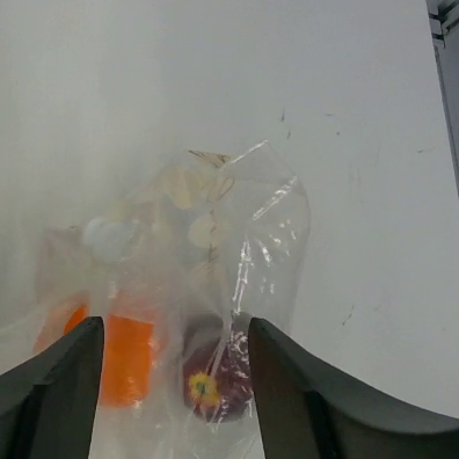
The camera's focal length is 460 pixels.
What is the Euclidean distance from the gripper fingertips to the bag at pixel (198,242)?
around 24.3 centimeters
